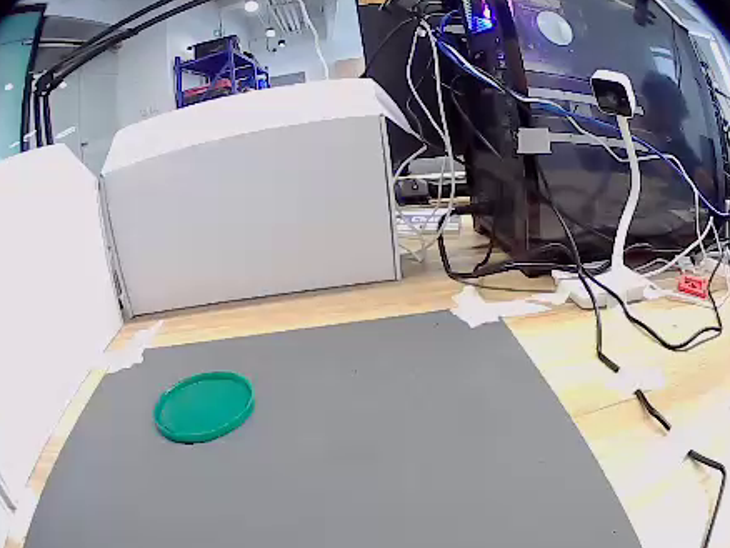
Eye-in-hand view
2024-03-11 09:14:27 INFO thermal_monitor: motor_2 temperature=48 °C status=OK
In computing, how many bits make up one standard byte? A standard byte is made up of eight bits.
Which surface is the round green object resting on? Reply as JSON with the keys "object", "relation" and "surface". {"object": "round green object", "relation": "on", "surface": "grey mat"}
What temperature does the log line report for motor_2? 48 °C
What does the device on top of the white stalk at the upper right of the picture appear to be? A small camera
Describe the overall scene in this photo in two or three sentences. The photo shows a wooden tabletop workspace partly enclosed by white panels. Tangled cables and dark electronic equipment fill the right side. A room with ceiling lights and a blue shelf is visible in the background.
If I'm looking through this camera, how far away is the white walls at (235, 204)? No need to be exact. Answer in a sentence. The camera depth at the white walls at (235, 204) is 20 inches.
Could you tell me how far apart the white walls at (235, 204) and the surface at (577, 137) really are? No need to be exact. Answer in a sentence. Measured point to point, the white walls at (235, 204) and the surface at (577, 137) are 16 inches apart.
